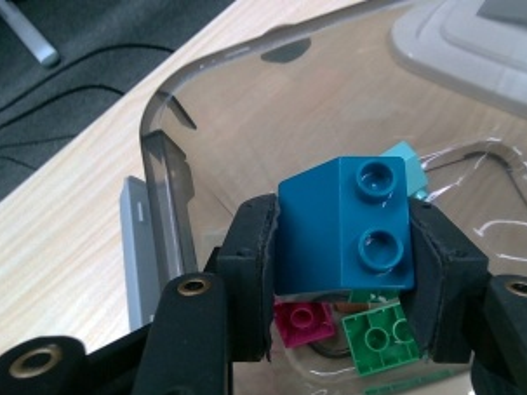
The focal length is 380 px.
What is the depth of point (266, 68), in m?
0.182
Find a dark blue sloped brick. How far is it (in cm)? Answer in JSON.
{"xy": [343, 228], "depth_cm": 8.8}
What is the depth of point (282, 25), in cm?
36.4
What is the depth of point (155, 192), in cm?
15.5
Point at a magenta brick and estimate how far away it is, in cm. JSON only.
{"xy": [308, 321], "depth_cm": 22.1}
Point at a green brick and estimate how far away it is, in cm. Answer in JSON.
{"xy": [381, 340], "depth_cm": 20.8}
